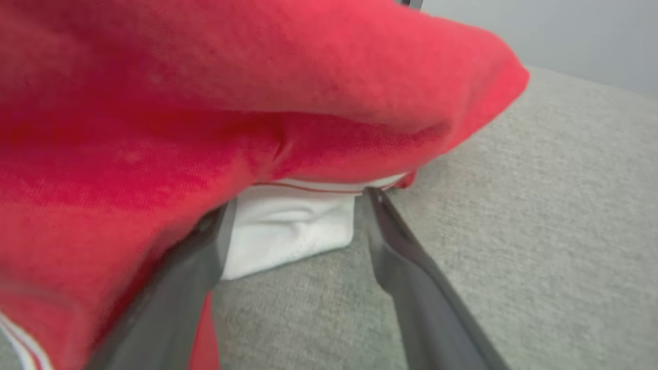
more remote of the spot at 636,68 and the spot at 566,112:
spot at 636,68
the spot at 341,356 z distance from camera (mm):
95
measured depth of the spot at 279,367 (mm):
92
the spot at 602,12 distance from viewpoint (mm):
419
